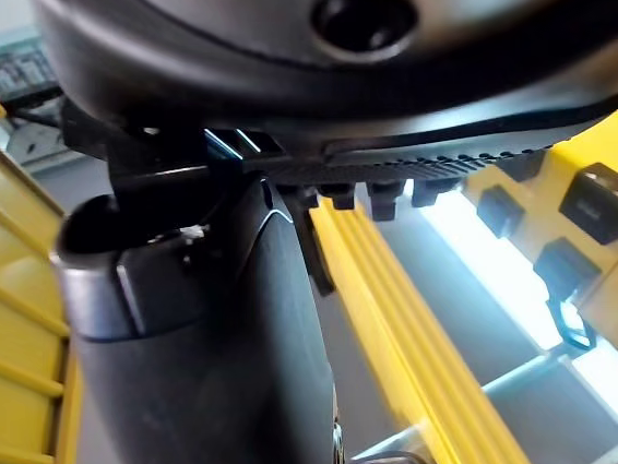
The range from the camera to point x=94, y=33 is 4.7cm.
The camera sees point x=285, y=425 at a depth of 6.2cm.
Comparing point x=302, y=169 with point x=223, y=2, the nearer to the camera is point x=223, y=2.
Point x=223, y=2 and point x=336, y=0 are 1.4cm apart.
